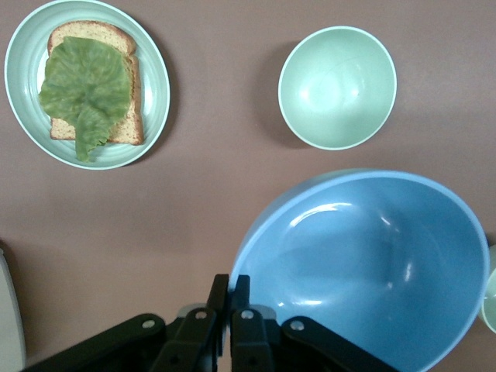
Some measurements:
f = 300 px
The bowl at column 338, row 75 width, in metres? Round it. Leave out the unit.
0.14

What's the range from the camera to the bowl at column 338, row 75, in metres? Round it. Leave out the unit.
0.38

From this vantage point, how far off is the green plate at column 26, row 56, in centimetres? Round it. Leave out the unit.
37

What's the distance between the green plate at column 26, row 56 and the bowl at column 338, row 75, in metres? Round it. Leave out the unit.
0.39

